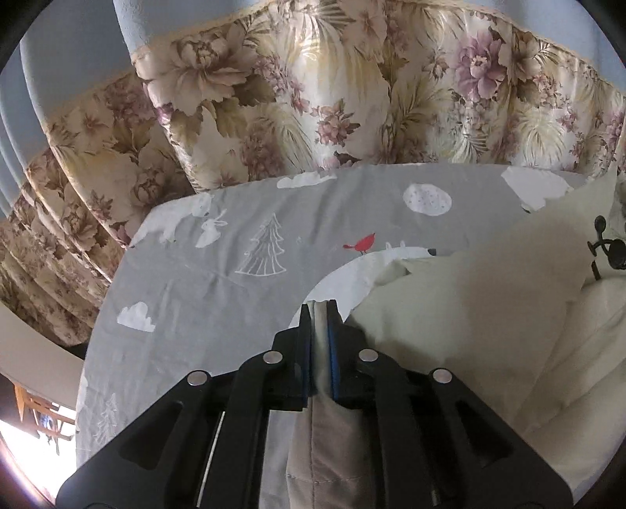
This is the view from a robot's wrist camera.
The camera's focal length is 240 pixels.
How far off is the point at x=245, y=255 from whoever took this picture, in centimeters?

About 24.4 centimeters

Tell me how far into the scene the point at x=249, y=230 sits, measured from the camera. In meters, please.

About 0.266 meters

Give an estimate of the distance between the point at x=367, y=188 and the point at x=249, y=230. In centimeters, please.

About 14.5 centimeters

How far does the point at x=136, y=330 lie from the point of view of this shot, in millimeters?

About 206 millimeters

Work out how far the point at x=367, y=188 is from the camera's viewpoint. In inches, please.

About 10.7 inches

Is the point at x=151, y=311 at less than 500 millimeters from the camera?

Yes

